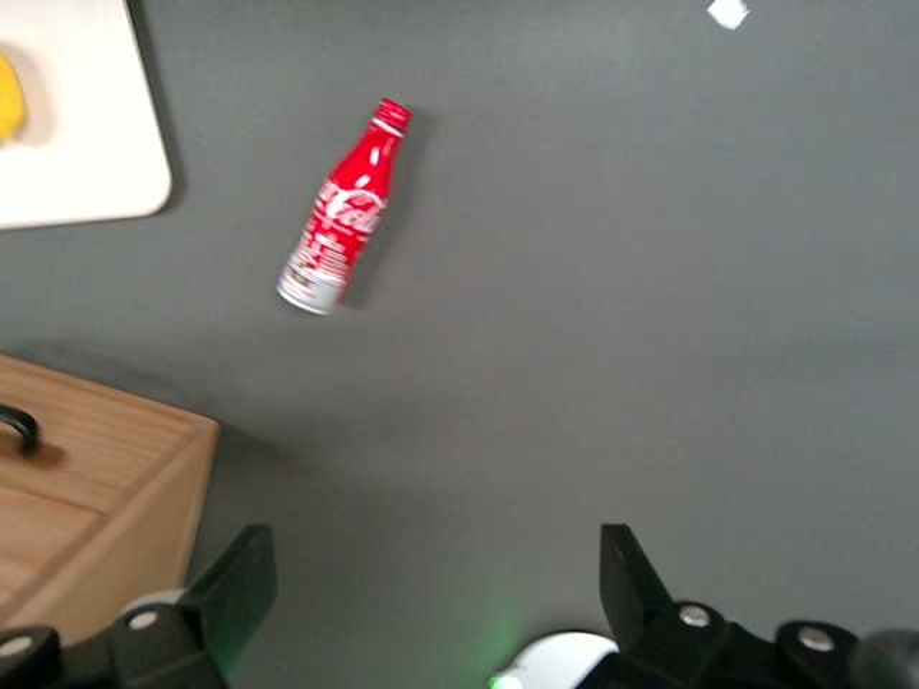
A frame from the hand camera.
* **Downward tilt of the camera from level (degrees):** 72
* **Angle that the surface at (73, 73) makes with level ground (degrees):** 2
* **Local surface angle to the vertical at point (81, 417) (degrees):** 1
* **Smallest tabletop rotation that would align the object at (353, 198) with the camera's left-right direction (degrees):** 61
